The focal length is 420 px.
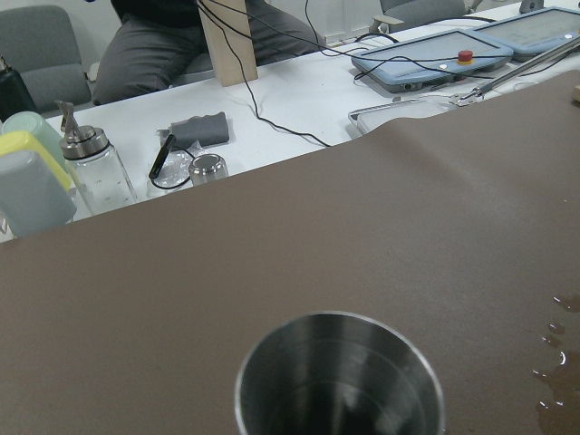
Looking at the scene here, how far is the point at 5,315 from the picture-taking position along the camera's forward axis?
0.351 meters

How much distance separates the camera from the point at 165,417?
264 millimetres

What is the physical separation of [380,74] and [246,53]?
331 mm

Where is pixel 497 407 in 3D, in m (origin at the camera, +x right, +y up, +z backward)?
(0.121, -0.109, -0.245)

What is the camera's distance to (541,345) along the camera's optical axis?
27.2cm

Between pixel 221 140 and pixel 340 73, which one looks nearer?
pixel 221 140

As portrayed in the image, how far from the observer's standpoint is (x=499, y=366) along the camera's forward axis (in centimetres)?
26.5

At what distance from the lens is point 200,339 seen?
1.014 feet

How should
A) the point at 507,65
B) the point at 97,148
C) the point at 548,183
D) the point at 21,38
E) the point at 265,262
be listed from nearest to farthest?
the point at 265,262, the point at 548,183, the point at 97,148, the point at 507,65, the point at 21,38

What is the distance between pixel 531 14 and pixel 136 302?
4.031 feet

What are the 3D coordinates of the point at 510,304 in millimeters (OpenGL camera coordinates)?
(157, -61, -301)

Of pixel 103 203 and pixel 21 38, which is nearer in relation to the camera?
pixel 103 203

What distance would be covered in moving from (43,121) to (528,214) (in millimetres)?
592

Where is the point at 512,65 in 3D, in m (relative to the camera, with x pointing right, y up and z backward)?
(0.474, 0.330, -0.897)

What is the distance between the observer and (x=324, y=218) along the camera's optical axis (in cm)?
40.3

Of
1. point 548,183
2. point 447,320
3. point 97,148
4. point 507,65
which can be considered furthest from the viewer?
point 507,65

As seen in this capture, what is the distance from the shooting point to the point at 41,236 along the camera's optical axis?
435mm

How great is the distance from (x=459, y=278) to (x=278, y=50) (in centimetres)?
105.6

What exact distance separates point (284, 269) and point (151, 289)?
0.371ft

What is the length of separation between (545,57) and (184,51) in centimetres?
93.8

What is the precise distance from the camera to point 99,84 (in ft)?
3.628

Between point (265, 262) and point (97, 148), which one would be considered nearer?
point (265, 262)

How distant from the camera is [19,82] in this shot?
70.4 centimetres
